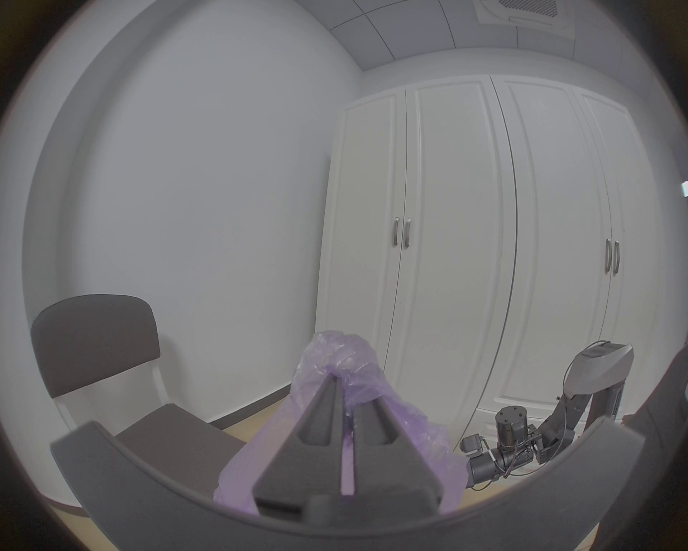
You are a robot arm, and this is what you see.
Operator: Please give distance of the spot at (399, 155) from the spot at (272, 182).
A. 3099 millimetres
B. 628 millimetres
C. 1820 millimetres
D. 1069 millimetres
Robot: B.
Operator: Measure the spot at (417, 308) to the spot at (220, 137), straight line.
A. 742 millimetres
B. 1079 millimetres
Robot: B.
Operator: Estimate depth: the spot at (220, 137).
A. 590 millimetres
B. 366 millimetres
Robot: A.
